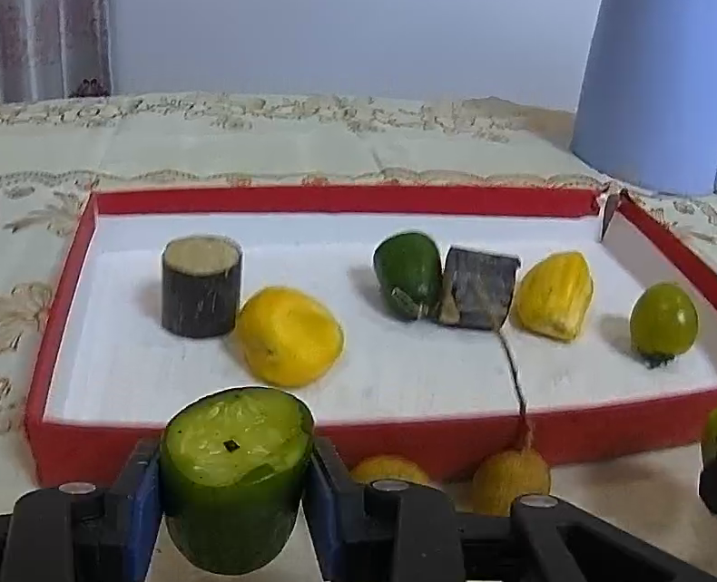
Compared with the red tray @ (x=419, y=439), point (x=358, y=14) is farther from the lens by 103.0 centimetres.
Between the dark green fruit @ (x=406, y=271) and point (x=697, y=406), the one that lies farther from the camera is the dark green fruit @ (x=406, y=271).
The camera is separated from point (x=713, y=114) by 53.5 centimetres.
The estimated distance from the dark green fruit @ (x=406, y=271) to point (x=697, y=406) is 14.5 centimetres.
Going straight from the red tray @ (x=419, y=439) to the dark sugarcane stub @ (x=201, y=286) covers 11.6 centimetres.
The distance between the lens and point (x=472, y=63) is 127.6 centimetres.
